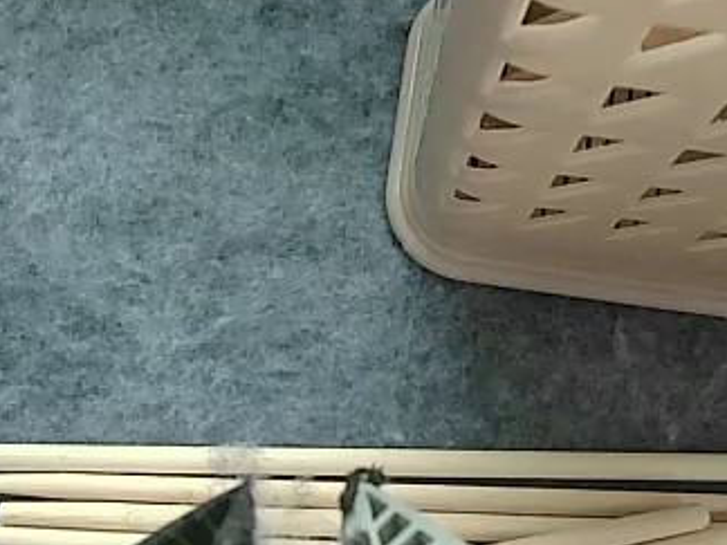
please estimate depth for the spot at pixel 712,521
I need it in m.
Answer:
Maybe 0.207 m.
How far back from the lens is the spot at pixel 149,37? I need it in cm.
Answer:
Looks like 24.2 cm.
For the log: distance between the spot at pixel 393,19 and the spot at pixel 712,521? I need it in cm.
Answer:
13.3 cm or so.
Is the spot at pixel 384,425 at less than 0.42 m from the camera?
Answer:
Yes.
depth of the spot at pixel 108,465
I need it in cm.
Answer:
20.1 cm.
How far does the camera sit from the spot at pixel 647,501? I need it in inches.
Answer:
The spot at pixel 647,501 sits about 8.1 in away.
